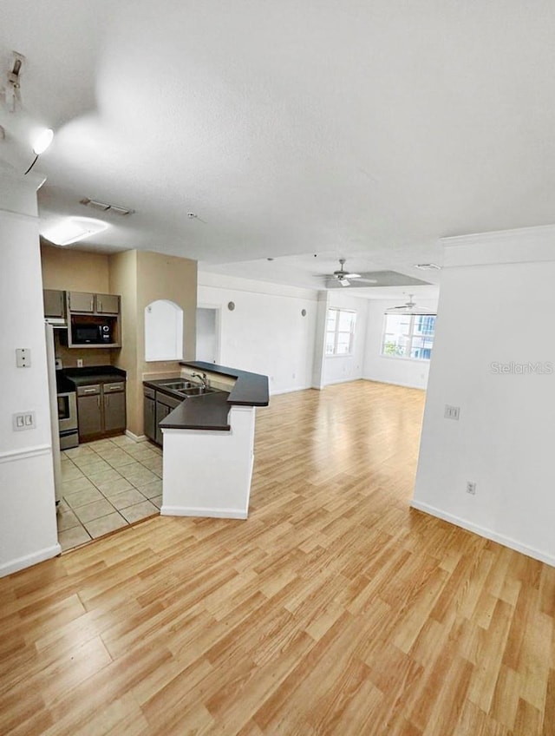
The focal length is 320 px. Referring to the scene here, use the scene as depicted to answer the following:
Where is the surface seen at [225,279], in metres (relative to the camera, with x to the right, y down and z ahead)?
(-1.05, -1.78, 6.47)

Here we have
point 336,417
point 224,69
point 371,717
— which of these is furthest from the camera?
point 336,417

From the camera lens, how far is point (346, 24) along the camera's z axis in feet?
3.01

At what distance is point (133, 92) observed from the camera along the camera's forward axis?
127cm

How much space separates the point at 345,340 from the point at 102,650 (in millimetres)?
9216

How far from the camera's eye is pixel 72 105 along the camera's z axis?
54.2 inches

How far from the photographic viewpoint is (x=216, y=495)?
2.95 metres

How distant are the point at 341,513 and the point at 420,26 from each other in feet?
10.6

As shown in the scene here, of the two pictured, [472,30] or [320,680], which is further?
[320,680]

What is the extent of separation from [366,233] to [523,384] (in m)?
1.88

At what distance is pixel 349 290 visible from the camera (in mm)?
8688

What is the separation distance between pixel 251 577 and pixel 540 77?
290 centimetres

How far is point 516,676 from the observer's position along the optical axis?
5.65ft

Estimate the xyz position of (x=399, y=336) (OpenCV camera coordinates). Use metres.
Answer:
(3.81, -0.99, 10.12)

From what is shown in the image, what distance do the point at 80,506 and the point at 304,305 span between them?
655cm

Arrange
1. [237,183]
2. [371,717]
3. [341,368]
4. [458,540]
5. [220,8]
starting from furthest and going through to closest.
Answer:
[341,368]
[458,540]
[237,183]
[371,717]
[220,8]

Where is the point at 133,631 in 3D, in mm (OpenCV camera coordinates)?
(-814, 1493, 1838)

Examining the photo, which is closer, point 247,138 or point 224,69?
point 224,69

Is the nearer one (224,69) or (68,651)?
(224,69)

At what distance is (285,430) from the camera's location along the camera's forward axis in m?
5.51

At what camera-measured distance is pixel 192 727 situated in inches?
55.7

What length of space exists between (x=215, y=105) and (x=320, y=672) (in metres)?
2.70

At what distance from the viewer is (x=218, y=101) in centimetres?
128
